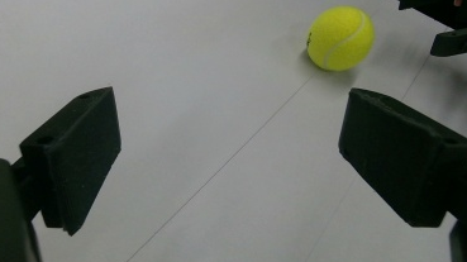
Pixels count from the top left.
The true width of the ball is 6.3cm.
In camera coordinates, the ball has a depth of 26.9cm.
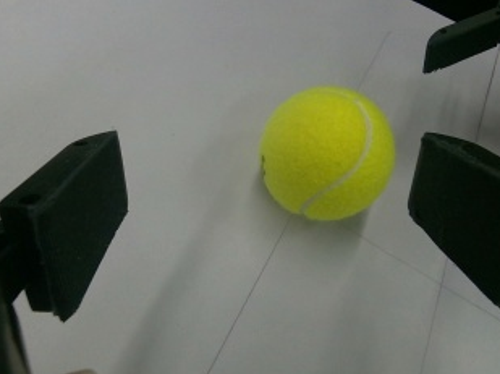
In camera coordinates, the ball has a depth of 14.8cm.
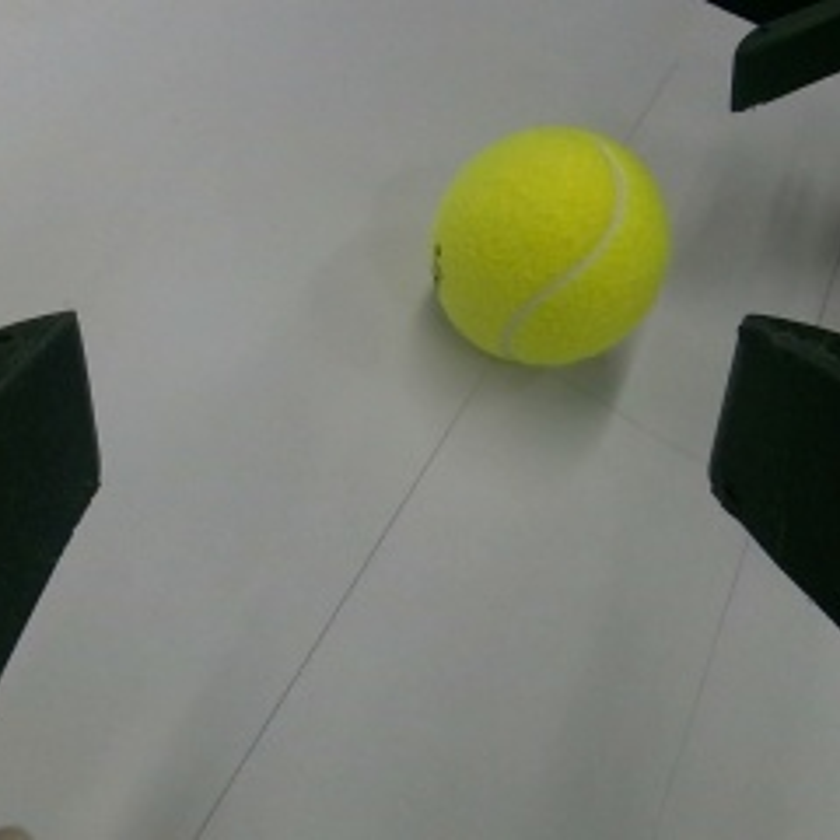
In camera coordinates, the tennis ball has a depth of 18.9cm.
